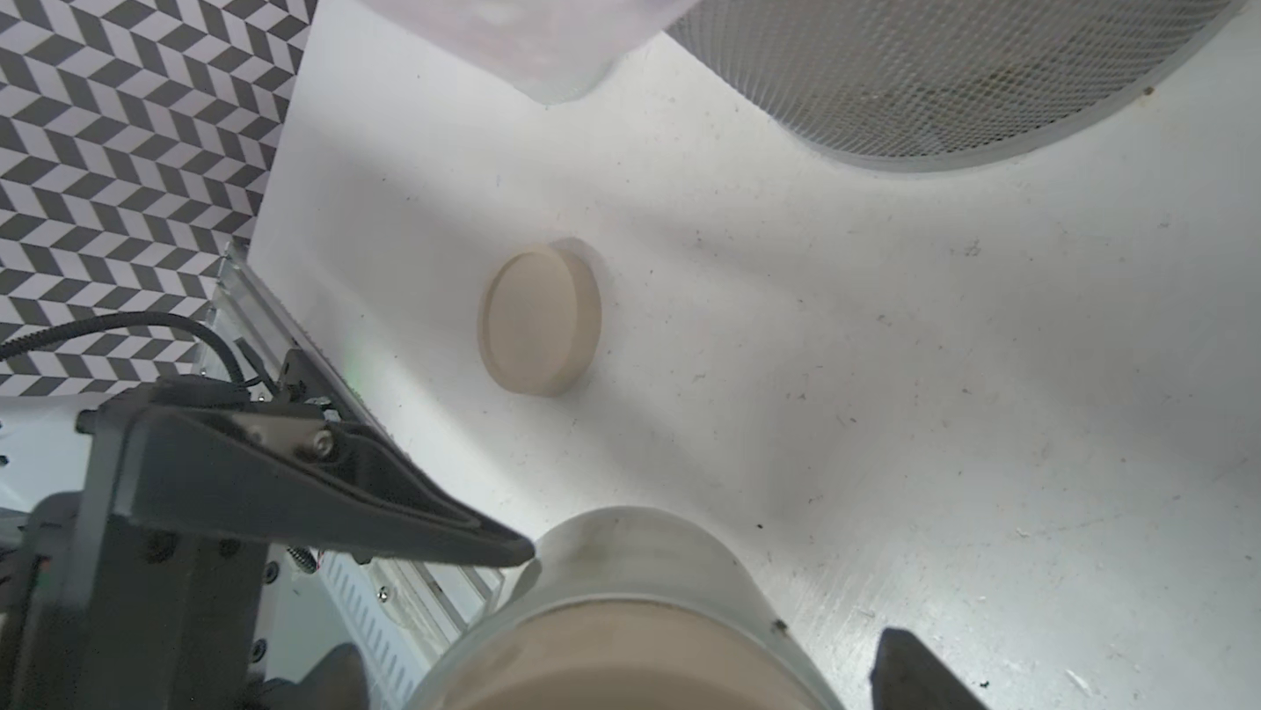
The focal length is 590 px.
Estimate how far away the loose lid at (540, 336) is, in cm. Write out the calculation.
Physical span ≈ 7.9 cm
Endpoints: (540, 245), (540, 397)
Apparent span = 397 − 245 = 152 px
Distance = focal length × physical span ÷ apparent span = 590 × 7.9 ÷ 152 = 30.7 cm
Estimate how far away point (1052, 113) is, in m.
0.18
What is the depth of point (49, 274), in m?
0.55
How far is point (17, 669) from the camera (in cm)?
11.7
